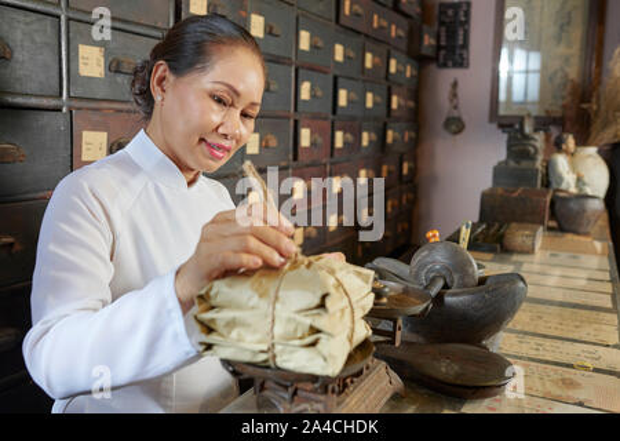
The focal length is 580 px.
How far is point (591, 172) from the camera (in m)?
3.939
